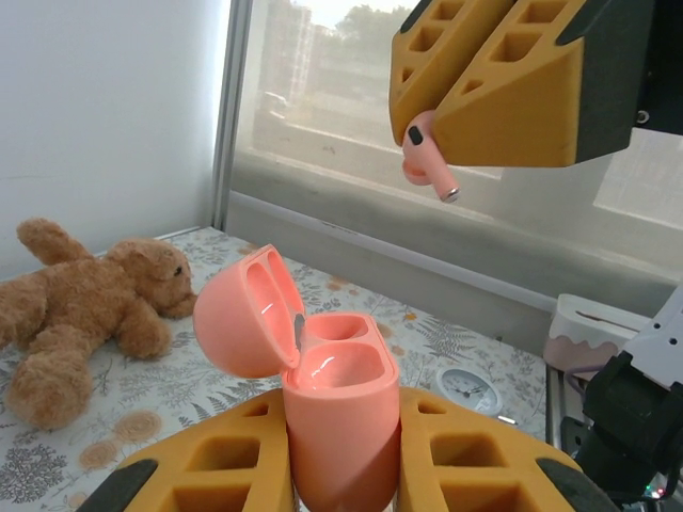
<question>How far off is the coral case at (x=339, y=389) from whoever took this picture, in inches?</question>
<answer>~2.7 inches</answer>
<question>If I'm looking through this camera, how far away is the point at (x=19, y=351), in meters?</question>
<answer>~0.452 meters</answer>
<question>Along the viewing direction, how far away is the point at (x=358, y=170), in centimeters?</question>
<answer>~85.7 centimeters</answer>
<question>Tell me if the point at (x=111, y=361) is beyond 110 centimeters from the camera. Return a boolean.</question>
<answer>false</answer>
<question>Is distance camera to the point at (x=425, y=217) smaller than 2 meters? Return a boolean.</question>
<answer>true</answer>
